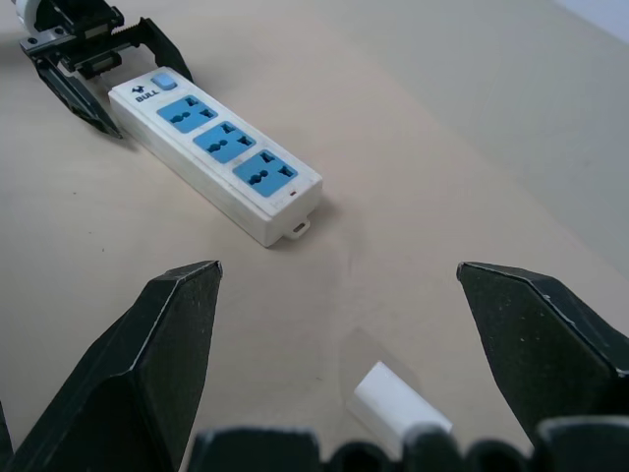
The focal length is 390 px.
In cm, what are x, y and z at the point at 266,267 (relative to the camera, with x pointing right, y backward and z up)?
(-2.8, -25.3, -2.1)

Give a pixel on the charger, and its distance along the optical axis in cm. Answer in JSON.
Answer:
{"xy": [398, 401], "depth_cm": 19.4}

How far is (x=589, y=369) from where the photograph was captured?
6.0 cm

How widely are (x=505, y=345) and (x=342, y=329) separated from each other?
0.530 feet

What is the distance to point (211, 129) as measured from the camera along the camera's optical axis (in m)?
0.273

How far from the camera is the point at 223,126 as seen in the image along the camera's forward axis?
0.913 feet

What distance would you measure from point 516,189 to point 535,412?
1.025 ft

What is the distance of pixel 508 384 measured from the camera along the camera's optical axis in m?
0.080

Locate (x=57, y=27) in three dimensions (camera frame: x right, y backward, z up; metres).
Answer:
(-0.189, -0.288, 0.157)

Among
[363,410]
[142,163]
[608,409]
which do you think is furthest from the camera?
[142,163]

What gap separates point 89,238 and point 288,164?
13.7 centimetres

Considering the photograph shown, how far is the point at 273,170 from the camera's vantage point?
25.9cm

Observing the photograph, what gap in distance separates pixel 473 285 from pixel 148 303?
74 mm

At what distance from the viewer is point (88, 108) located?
28.5cm

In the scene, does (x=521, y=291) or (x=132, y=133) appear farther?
(x=132, y=133)

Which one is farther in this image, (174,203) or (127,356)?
(174,203)

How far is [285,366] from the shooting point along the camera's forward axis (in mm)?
219

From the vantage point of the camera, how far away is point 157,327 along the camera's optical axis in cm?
6.5
